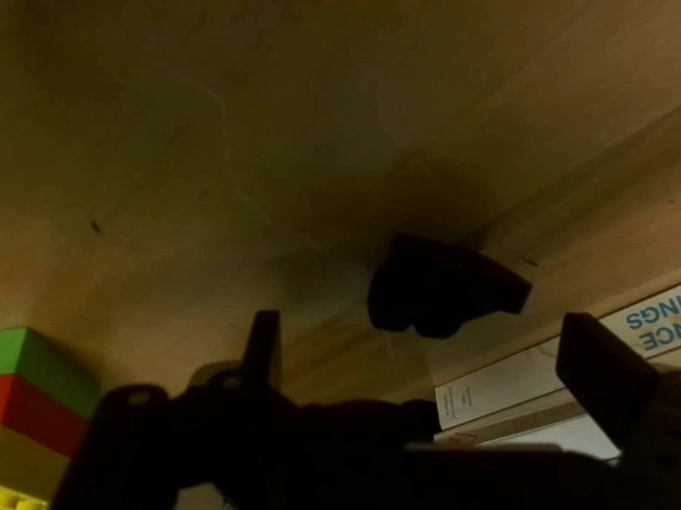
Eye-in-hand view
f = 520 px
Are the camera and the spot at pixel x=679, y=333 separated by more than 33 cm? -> No.
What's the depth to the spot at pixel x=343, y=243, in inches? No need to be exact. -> About 7 in.
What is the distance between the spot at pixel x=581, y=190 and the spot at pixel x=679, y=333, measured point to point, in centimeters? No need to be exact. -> About 9 cm.
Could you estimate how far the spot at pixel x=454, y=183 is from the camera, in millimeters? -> About 152 mm.
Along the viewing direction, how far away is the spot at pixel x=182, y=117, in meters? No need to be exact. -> About 0.12 m.
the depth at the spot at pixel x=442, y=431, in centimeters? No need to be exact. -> About 27 cm.
